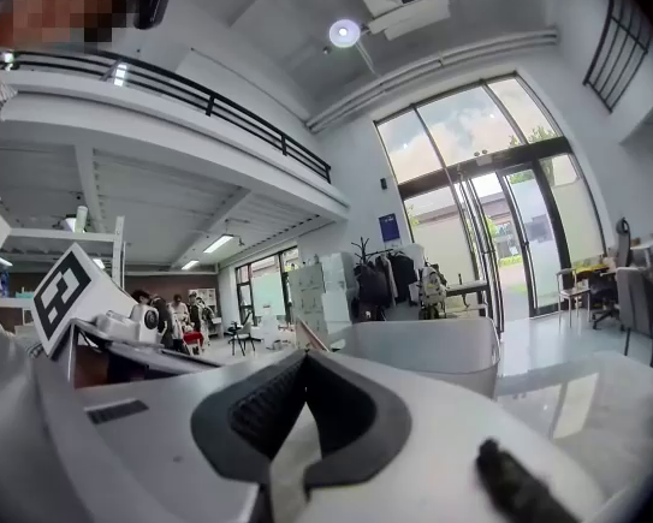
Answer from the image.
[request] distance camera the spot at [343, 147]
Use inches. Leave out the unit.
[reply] 141.7
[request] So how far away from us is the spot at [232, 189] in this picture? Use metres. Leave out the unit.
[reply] 2.243
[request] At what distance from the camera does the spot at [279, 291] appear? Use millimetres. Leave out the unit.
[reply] 4799
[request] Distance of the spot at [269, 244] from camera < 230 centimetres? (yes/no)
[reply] no
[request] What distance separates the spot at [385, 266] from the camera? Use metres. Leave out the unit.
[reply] 2.732
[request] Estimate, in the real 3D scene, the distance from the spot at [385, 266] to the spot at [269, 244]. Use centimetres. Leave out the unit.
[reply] 306.5
